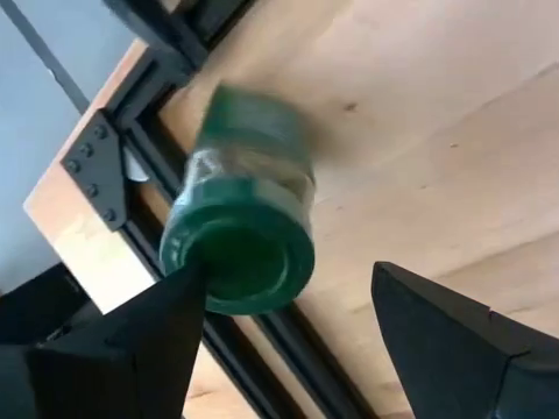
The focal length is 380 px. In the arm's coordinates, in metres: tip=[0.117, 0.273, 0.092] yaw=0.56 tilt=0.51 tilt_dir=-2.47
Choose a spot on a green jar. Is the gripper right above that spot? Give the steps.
Green jar: pixel (238, 221)
Where the gripper would land: (278, 279)
Gap right in the picture ≈ -0.010 m
Gap up in the picture ≈ 0.018 m
Picture right, in the arm's axes = (cos(yaw), sin(yaw)) = (cos(0.56), sin(0.56)) = (0.847, 0.531)
Picture up, in the arm's axes = (-sin(yaw), cos(yaw)) = (-0.531, 0.847)
Move = gap right × picture right + gap up × picture up = -0.010 × (0.847, 0.531) + 0.018 × (-0.531, 0.847) = (-0.018, 0.010) m
Goal = tip + move = (0.117, 0.273) + (-0.018, 0.010) = (0.099, 0.283) m
Distance to move = √((-0.018)² + 0.010²) = 0.021 m
Lined up (within 0.02 m)? 0.021 ≥ 0.02, so no
